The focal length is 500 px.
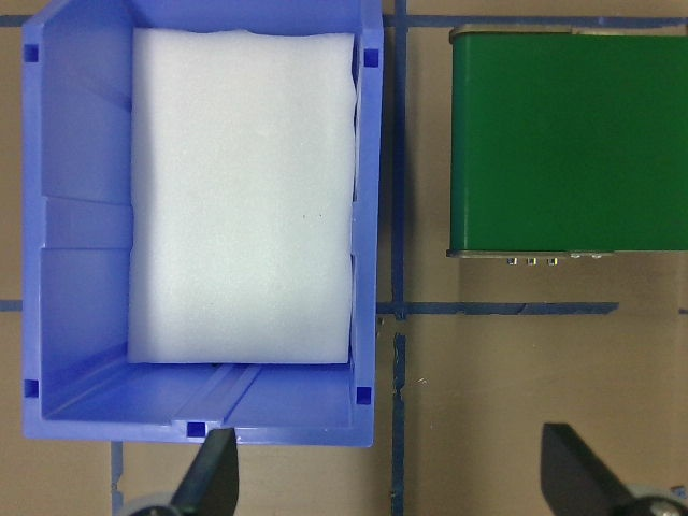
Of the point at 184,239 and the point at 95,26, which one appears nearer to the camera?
the point at 95,26

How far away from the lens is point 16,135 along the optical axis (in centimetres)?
41.2

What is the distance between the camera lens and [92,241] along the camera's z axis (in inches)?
12.95

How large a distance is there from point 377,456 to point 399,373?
0.237 ft

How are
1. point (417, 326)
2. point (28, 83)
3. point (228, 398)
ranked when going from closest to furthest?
point (28, 83) < point (228, 398) < point (417, 326)

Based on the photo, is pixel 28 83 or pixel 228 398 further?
pixel 228 398

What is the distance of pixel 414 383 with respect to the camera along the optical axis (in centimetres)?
41.4

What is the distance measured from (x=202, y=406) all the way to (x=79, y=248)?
0.416 feet

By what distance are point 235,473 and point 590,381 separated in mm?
360

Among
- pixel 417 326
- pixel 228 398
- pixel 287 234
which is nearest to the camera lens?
pixel 228 398

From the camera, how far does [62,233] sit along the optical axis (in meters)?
0.297

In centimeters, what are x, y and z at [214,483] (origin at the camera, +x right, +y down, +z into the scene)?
(-3.2, 5.3, 11.7)

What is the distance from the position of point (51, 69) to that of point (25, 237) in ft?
0.318

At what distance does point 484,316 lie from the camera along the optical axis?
0.411 meters

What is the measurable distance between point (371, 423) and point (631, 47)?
0.300 m

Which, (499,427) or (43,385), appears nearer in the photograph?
(43,385)

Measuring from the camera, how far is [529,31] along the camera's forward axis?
1.099 ft

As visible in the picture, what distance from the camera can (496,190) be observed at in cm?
33.8

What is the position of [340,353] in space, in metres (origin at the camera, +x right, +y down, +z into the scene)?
(-0.006, 0.072, 0.380)

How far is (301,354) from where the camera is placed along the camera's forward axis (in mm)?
379

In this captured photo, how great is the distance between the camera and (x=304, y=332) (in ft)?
1.245

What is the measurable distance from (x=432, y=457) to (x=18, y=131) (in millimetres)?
439

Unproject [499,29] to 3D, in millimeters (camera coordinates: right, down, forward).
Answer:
(102, -155, 336)
